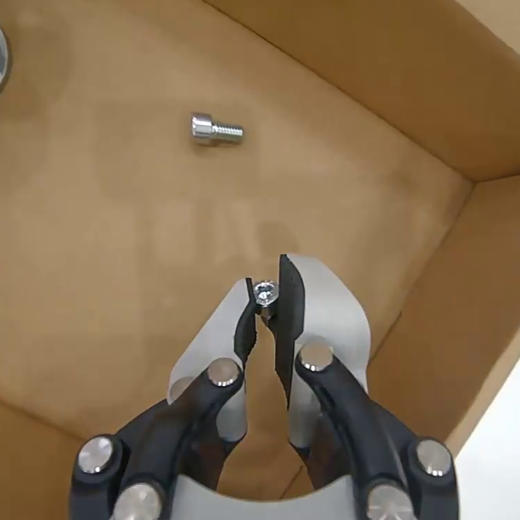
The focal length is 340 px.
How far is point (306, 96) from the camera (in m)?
0.15
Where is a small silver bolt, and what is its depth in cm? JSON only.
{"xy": [209, 132], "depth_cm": 14.0}
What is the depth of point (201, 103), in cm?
14.4
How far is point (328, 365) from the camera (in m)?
0.08
